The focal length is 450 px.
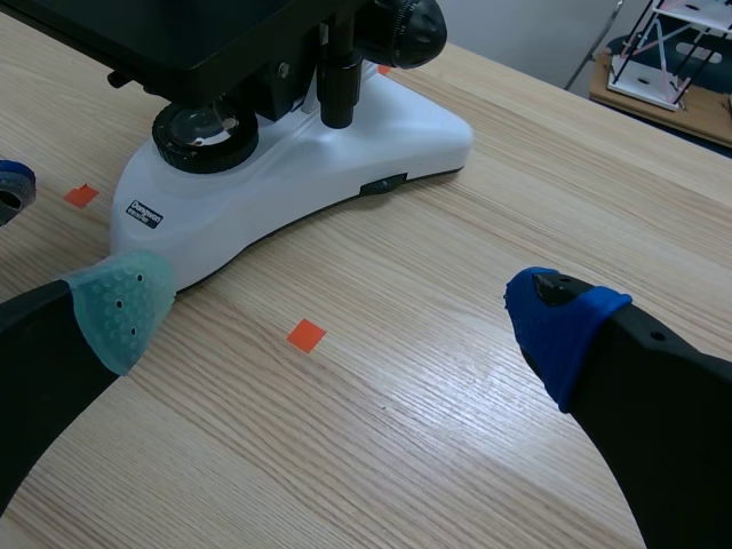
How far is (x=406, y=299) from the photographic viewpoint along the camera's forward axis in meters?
0.330

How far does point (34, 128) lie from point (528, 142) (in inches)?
17.63

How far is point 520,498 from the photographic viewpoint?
265 millimetres

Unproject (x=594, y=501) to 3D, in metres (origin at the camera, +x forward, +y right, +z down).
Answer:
(0.268, 0.134, 0.139)

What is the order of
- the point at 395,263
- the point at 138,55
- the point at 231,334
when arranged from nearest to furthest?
the point at 138,55 → the point at 231,334 → the point at 395,263

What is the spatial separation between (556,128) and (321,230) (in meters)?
0.270

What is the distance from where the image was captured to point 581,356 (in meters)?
0.091

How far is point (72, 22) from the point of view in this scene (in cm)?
16.6

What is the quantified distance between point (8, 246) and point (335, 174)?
0.797 ft

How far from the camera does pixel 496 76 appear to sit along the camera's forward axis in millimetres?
489

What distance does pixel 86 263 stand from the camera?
1.045 ft

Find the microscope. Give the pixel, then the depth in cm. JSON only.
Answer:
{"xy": [286, 125], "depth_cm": 30.8}

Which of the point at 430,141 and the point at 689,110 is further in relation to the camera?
the point at 689,110

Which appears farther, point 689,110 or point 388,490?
point 689,110

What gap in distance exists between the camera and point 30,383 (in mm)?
79

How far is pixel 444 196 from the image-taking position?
0.387 m

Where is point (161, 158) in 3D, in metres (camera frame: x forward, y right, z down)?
(0.282, -0.134, -0.072)

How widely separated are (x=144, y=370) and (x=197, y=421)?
0.163 feet
